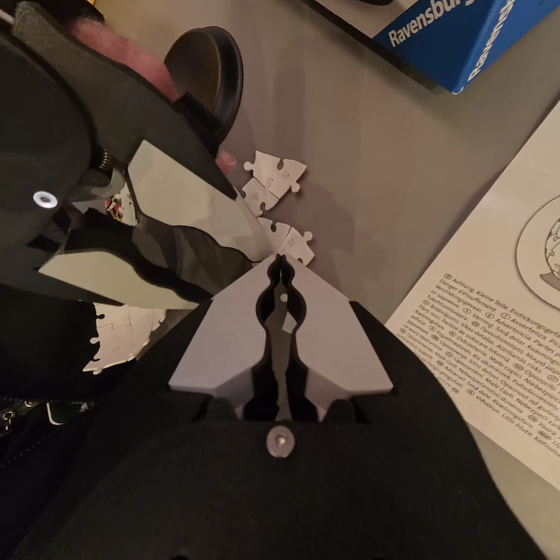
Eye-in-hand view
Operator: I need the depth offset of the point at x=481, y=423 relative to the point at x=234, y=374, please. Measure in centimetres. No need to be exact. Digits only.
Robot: 4
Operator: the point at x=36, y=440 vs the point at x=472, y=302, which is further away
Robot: point at x=36, y=440
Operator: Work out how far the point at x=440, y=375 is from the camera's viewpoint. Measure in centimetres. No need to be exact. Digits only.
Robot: 12
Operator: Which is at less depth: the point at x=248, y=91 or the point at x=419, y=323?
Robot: point at x=419, y=323
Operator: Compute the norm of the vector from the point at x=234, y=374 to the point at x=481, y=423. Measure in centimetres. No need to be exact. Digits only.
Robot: 12
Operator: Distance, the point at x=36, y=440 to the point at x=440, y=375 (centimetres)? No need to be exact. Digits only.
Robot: 32
